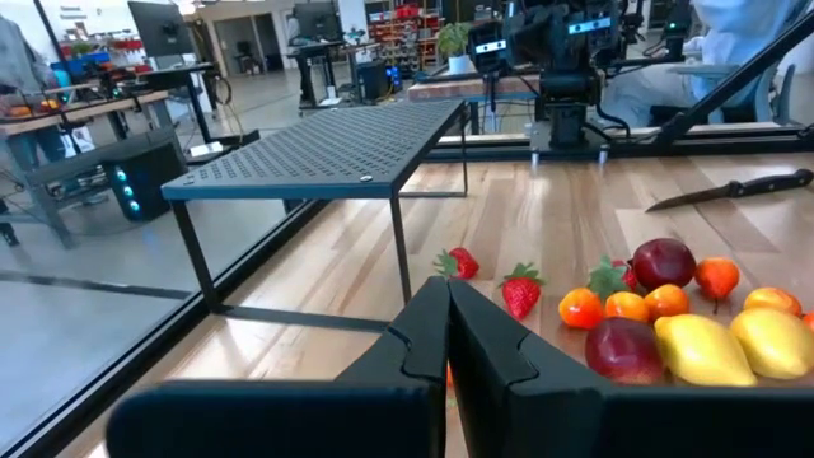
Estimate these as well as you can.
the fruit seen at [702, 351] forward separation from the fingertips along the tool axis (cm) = 12.5
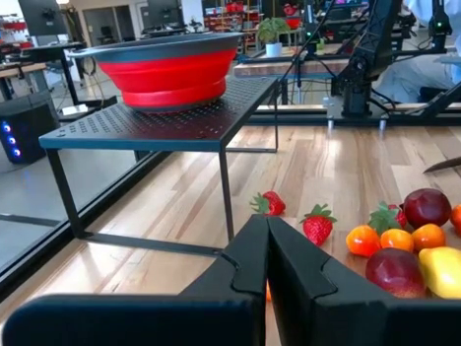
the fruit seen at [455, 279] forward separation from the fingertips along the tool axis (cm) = 12.5
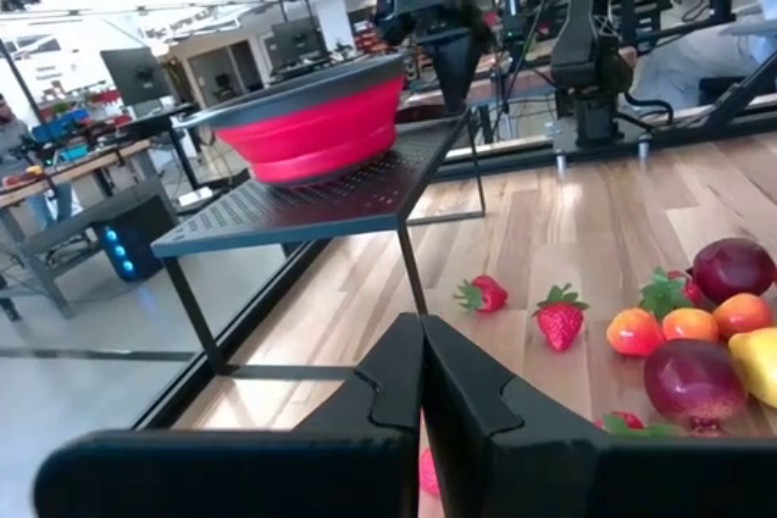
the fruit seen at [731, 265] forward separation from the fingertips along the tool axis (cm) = 21.8
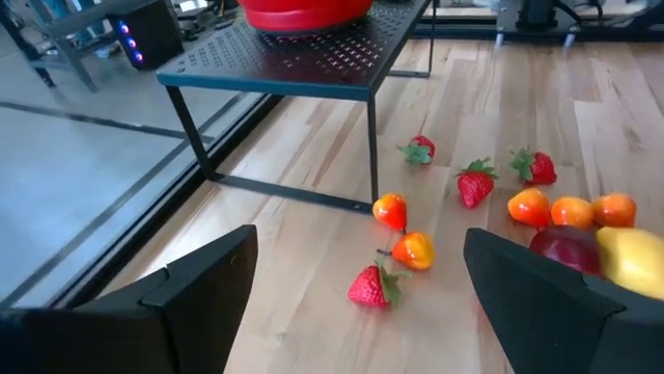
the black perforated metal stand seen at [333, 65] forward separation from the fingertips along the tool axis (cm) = 20.7
